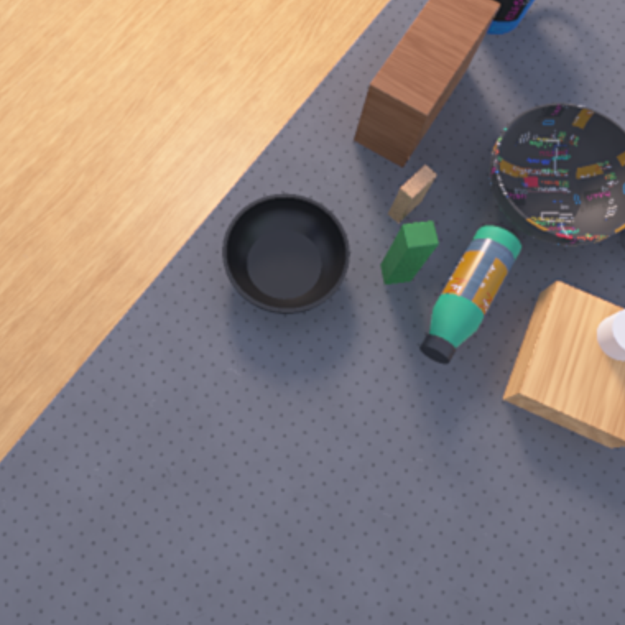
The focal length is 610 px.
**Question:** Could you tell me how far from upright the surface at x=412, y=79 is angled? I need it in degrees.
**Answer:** 90

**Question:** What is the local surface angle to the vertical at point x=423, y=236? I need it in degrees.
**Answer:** 88

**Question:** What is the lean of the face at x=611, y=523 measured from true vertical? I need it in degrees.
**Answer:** 90

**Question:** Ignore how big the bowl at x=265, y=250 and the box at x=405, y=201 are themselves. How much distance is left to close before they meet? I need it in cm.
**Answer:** 6.0

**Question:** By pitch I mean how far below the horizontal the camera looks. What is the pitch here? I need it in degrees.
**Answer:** 72

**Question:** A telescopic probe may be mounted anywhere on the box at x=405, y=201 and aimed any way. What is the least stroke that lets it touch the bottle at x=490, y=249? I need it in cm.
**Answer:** 6.3

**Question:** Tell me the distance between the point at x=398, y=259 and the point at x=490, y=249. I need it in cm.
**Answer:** 9.7

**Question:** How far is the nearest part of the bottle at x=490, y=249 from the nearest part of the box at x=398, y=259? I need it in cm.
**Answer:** 3.0

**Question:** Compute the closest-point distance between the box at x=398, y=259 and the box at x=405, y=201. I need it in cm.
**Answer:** 4.2

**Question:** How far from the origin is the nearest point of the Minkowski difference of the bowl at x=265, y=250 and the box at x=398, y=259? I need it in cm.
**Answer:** 3.6

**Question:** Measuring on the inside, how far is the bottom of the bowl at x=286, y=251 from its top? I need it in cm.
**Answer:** 3.2

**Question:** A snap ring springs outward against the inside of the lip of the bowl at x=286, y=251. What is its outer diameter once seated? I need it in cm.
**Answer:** 11.3

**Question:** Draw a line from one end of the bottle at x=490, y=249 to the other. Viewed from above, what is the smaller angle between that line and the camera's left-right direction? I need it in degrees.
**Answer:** 59

